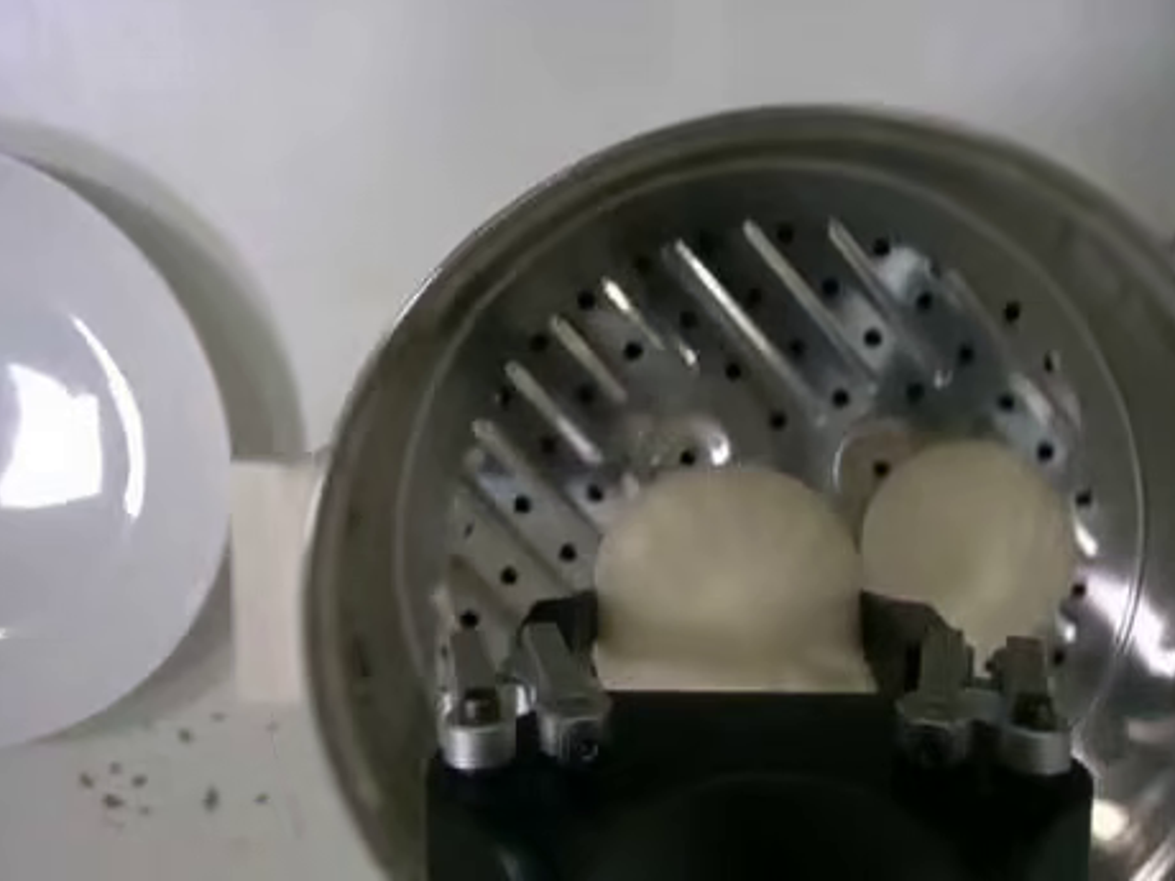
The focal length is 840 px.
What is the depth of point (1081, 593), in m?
0.328
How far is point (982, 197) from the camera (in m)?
0.271
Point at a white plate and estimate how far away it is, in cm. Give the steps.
Pixel: (47, 445)
Endpoints: (45, 177), (45, 734)
Apparent size = 734 - 177 = 557 px
True size ≈ 29.1 cm
Distance from the camera = focal length * true size / apparent size = 840 * 29.1 / 557 = 43.9 cm
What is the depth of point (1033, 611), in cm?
27.8
